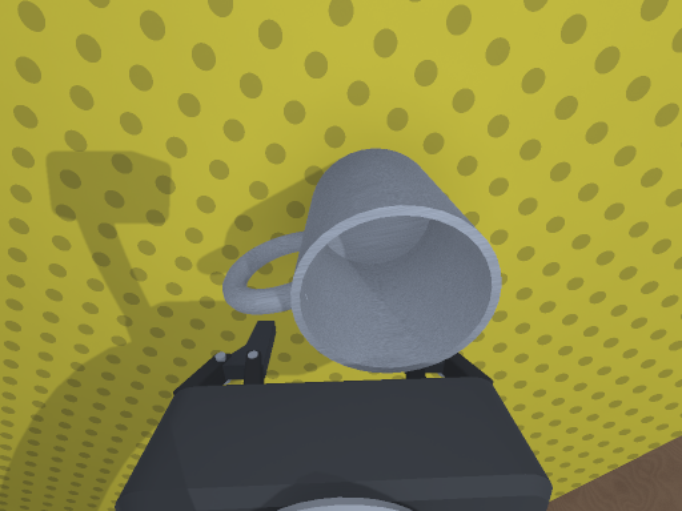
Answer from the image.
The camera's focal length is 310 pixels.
Query: Using the camera on the wrist, should the hand be nudged up or down to point right at the mug?
Result: Needs to go up.
Query: In 3D, how far are the fingertips from the spot at pixel (143, 27)? A rough figure will do.
Result: 0.16 m, roughly.
Query: Guess how far the mug is from the lens. A rough figure will do.
Result: 0.18 m, roughly.
Query: Sideways move to line up with the spot at pixel (247, 246), please. A rough figure will do.
Result: Probably 0.05 m to the left.
